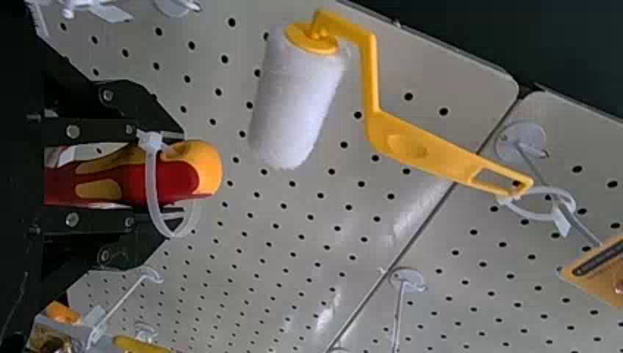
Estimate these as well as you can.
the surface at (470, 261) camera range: 30.5 centimeters.
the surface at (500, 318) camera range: 33.4 centimeters.
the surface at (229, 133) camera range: 29.1 centimeters.
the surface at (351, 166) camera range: 28.2 centimeters.
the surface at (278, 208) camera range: 32.3 centimeters.
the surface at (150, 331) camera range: 50.8 centimeters.
